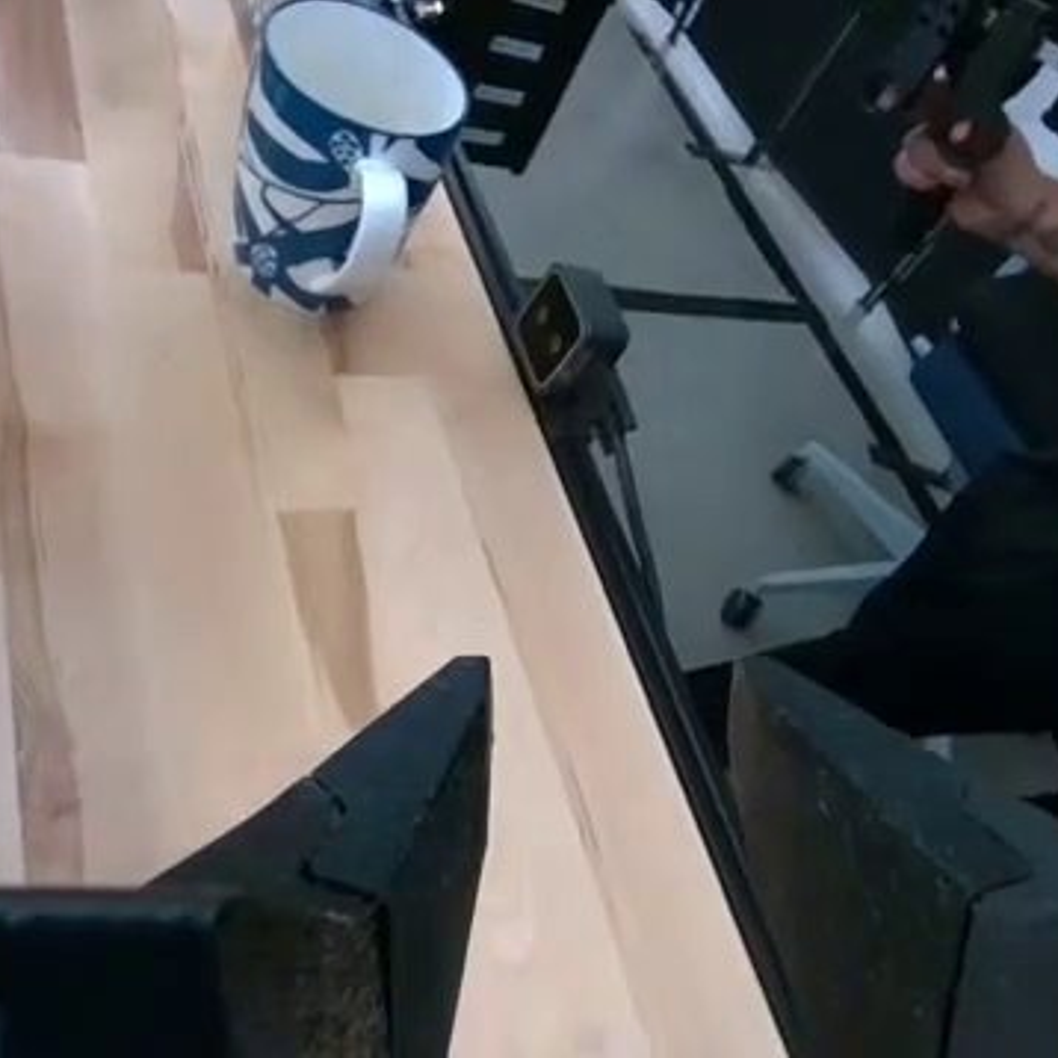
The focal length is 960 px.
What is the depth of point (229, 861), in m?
0.06
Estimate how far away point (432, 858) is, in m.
0.07
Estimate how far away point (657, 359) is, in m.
1.85
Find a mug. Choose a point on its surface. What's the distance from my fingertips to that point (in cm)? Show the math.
Where the fingertips would meet: at (627, 701), depth ≈ 11.0 cm
Mug: at (359, 93), depth ≈ 36.5 cm
Ahead = object depth − fingertip depth = 36.5 − 11.0 = 25.5 cm
Right of the fingertips ≈ -7.9 cm
Down from the fingertips ≈ -18.8 cm
Straight-line distance = √(ahead² + right² + down²) = √(25.5² + (-7.9)² + (-18.8)²) = 32.7 cm
